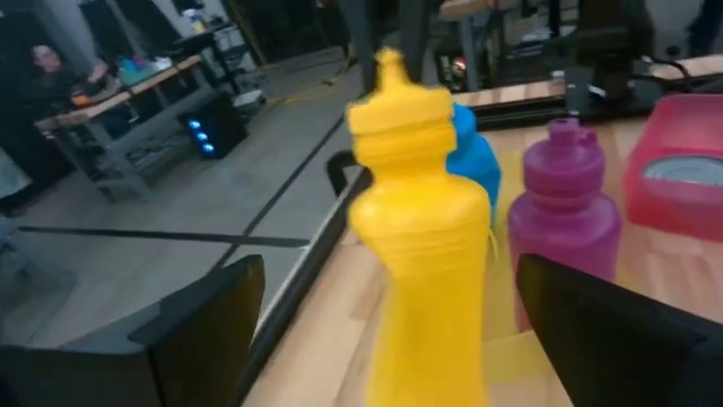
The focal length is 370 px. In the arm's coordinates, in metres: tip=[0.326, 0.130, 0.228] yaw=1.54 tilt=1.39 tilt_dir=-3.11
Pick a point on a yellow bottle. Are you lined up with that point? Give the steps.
Yellow bottle: at (420, 214)
Going straight down, the gripper lands: below the image
Error right in the image ≈ 0.010 m
Error up in the image ≈ 0.044 m
Image right, in the arm's axes = (cos(yaw), sin(yaw)) = (cos(1.54), sin(1.54)) = (0.031, 1.000)
Image up, in the arm's axes = (-sin(yaw), cos(yaw)) = (-1.000, 0.031)
Move = error right · image right + error up · image up = 0.010 · (0.031, 1.000) + 0.044 · (-1.000, 0.031) = (-0.044, 0.011) m
Target = tip + move = (0.326, 0.130) + (-0.044, 0.011) = (0.282, 0.141) m
Distance to move = √((-0.044)² + 0.011²) = 0.045 m
Lined up (within 0.02 m)? 0.045 ≥ 0.02, so no
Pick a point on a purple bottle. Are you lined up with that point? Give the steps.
Purple bottle: at (563, 218)
Going straight down, the gripper lands: below the image
Error right in the image ≈ 0.093 m
Error up in the image ≈ 0.111 m
Image right, in the arm's axes = (cos(yaw), sin(yaw)) = (cos(1.54), sin(1.54)) = (0.031, 1.000)
Image up, in the arm's axes = (-sin(yaw), cos(yaw)) = (-1.000, 0.031)
Move = error right · image right + error up · image up = 0.093 · (0.031, 1.000) + 0.111 · (-1.000, 0.031) = (-0.108, 0.096) m
Target = tip + move = (0.326, 0.130) + (-0.108, 0.096) = (0.218, 0.226) m
Distance to move = √((-0.108)² + 0.096²) = 0.144 m
Lined up (within 0.02 m)? 0.144 ≥ 0.02, so no
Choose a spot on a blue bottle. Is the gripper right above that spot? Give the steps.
Blue bottle: at (472, 163)
Going straight down, the gripper lands: below the image
Error right in the image ≈ 0.066 m
Error up in the image ≈ 0.248 m
Image right, in the arm's axes = (cos(yaw), sin(yaw)) = (cos(1.54), sin(1.54)) = (0.031, 1.000)
Image up, in the arm's axes = (-sin(yaw), cos(yaw)) = (-1.000, 0.031)
Move = error right · image right + error up · image up = 0.066 · (0.031, 1.000) + 0.248 · (-1.000, 0.031) = (-0.246, 0.074) m
Target = tip + move = (0.326, 0.130) + (-0.246, 0.074) = (0.080, 0.204) m
Distance to move = √((-0.246)² + 0.074²) = 0.257 m
Lined up (within 0.02 m)? 0.257 ≥ 0.02, so no
